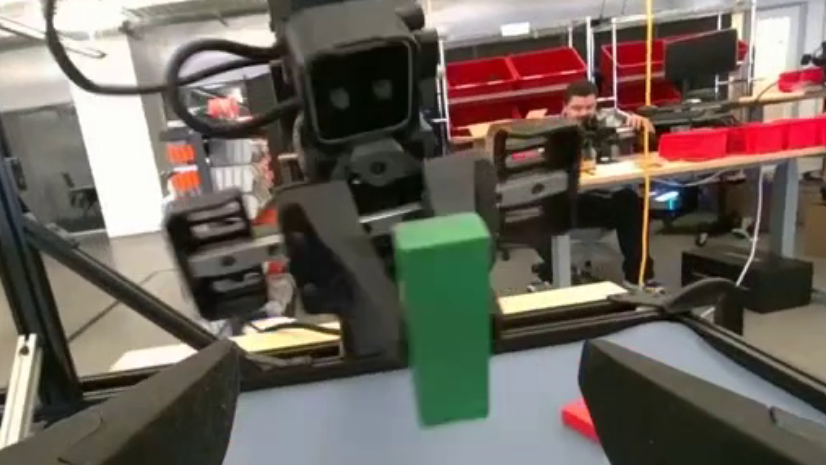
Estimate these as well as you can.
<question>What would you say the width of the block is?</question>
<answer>2.7 cm</answer>
